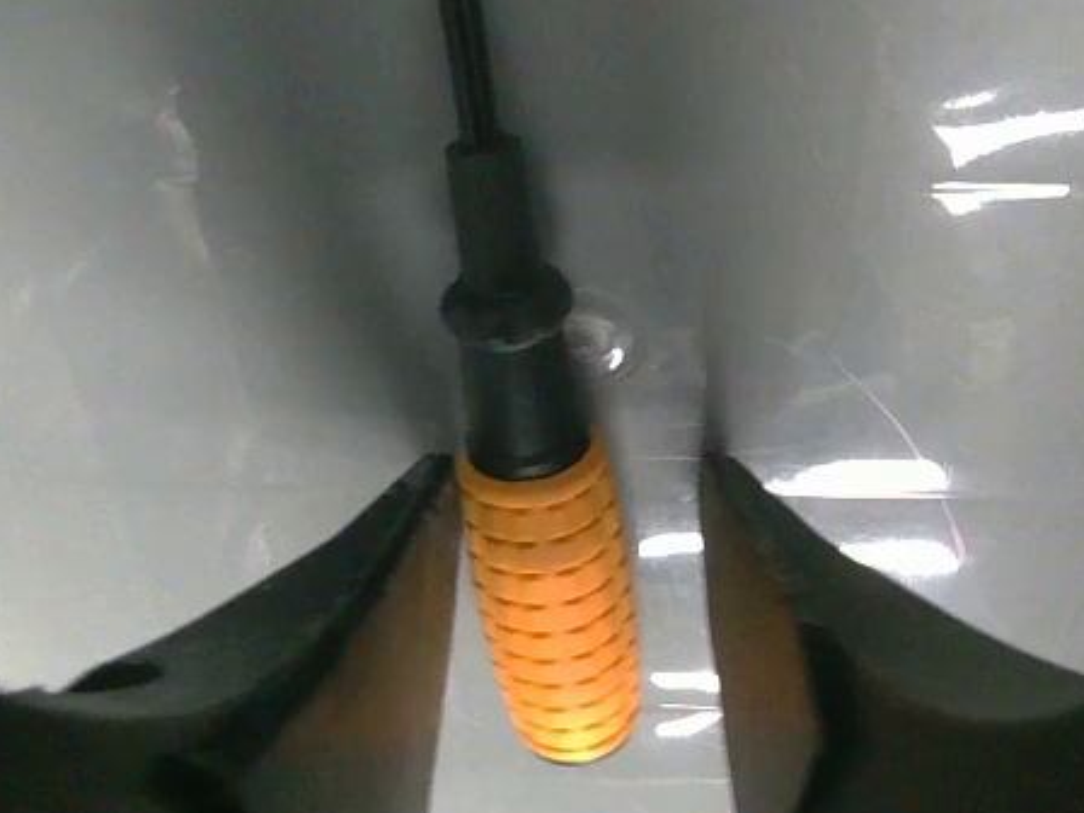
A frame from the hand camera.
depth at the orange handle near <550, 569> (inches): 5.4
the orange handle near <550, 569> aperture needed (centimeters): 2.1
